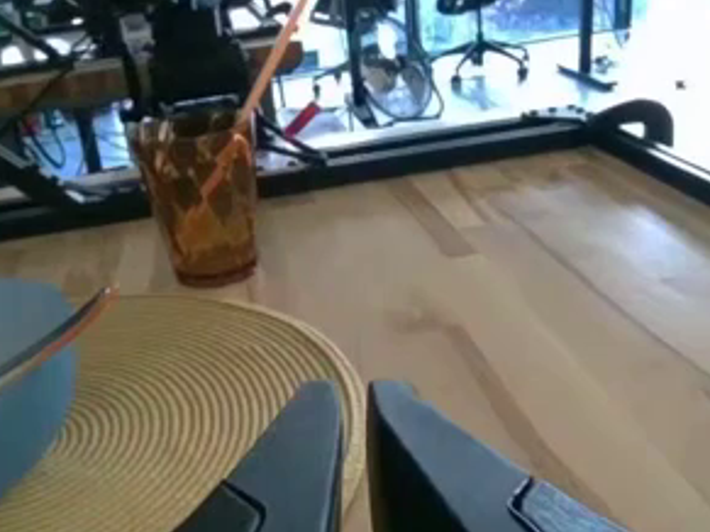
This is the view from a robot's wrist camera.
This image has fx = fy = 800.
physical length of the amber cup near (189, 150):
11.9 cm.
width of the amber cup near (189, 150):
7.6 cm.
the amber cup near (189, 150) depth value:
52.9 cm.
